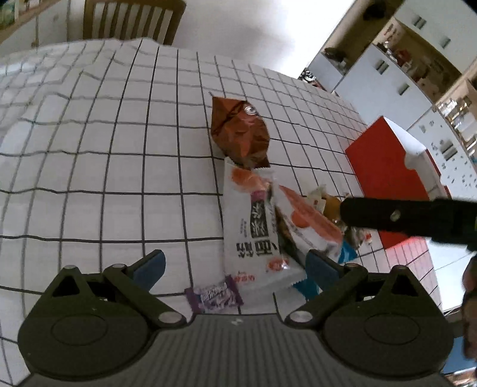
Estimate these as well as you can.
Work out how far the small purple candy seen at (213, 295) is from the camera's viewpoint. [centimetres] 17.0cm
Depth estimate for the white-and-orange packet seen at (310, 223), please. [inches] 6.5in
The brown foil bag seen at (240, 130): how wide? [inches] 2.5in
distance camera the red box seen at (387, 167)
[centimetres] 30.0cm
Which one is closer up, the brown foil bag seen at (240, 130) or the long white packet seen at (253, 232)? the long white packet
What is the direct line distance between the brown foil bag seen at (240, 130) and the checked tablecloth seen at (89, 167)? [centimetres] 15.4cm
